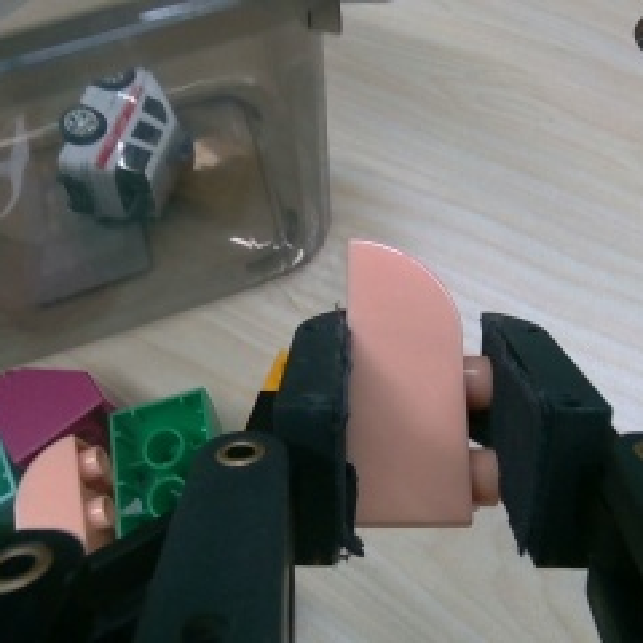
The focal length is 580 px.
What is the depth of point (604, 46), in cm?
28.8
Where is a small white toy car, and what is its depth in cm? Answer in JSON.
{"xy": [127, 146], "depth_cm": 14.4}
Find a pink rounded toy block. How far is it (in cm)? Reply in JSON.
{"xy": [46, 403], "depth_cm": 18.3}
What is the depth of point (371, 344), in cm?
9.5
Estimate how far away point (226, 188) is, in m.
0.173
